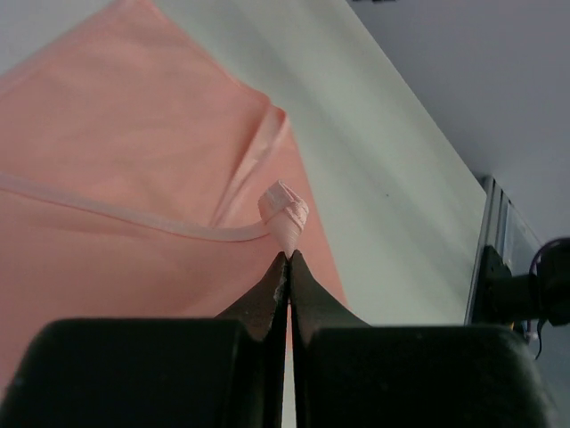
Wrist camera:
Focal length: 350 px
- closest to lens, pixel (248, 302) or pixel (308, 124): pixel (248, 302)
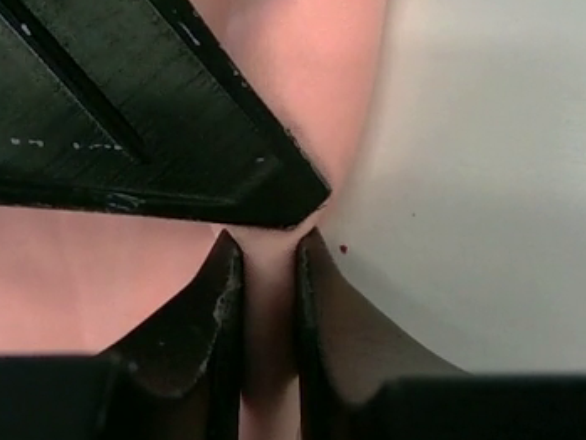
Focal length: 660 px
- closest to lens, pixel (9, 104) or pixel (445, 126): pixel (9, 104)
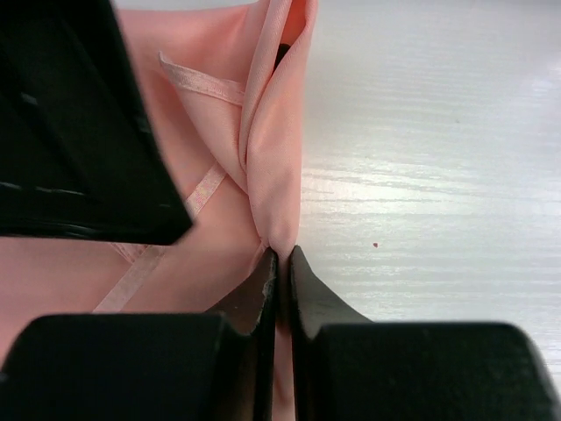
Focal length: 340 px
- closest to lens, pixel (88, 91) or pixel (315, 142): pixel (88, 91)
